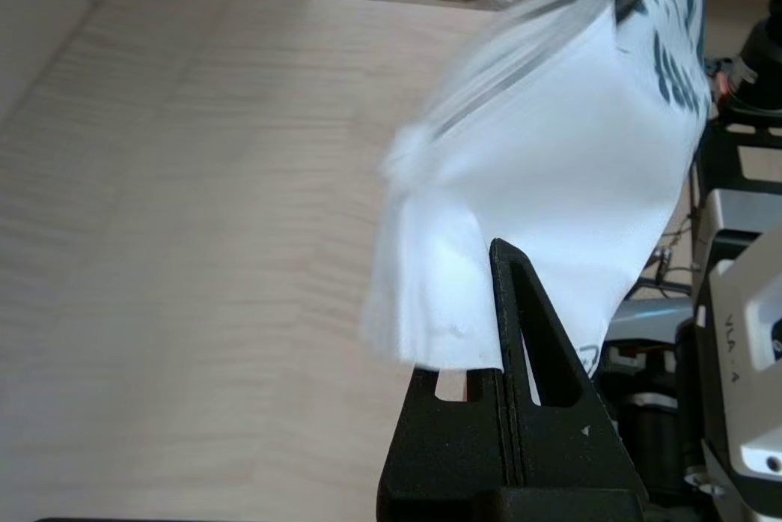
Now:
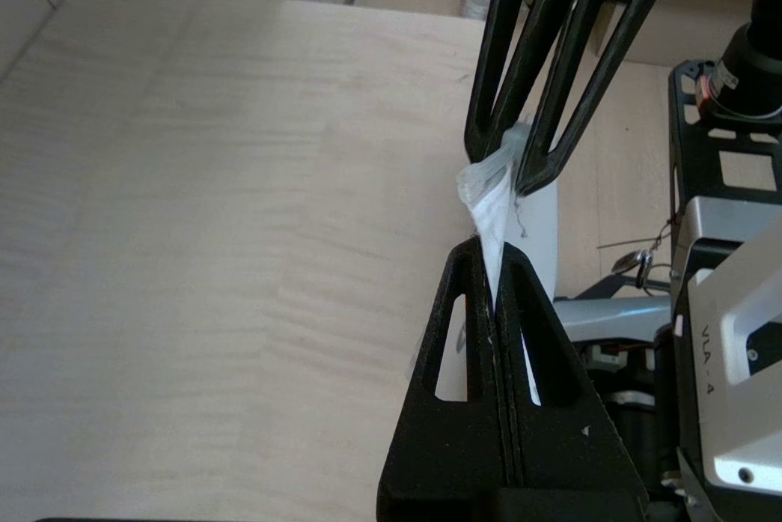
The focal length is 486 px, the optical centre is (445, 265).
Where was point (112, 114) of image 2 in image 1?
[149, 102]
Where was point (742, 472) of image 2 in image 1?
[770, 460]
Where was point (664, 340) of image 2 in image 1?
[685, 334]
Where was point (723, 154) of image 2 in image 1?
[742, 149]
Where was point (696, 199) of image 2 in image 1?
[716, 191]
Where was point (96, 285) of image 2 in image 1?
[134, 259]
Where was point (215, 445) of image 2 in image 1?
[249, 410]
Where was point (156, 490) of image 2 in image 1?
[192, 452]
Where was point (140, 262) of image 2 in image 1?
[176, 238]
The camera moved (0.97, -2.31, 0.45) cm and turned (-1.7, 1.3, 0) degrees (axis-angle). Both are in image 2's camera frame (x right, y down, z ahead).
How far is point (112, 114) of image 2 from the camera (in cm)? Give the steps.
Same point in image 1: (149, 102)
Lens distortion: small
With the camera's turn undone = (149, 102) rotated by (1.7, -1.3, 0) degrees = (130, 83)
Parallax in y = 83 − 114 = -31 px
Pixels from centre = 83 − 265 = -182 px
Depth = (focal length × move down − pixels from centre × move ahead) ÷ parallax = (486 × (-2.31) − (-182) × 0.45) ÷ (-31) = (-1122.66 − (-81.9)) ÷ (-31) = -1040.76 ÷ (-31) = 33.6 cm
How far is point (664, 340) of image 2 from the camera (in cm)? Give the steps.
Same point in image 1: (685, 334)
Lens distortion: small
With the camera's turn undone = (685, 334) rotated by (1.7, -1.3, 0) degrees = (671, 319)
Parallax in y = 319 − 340 = -21 px
Pixels from centre = 319 − 265 = 54 px
Depth = (focal length × move down − pixels from centre × move ahead) ÷ parallax = (486 × (-2.31) − 54 × 0.45) ÷ (-21) = (-1122.66 − 24.3) ÷ (-21) = -1146.96 ÷ (-21) = 54.6 cm
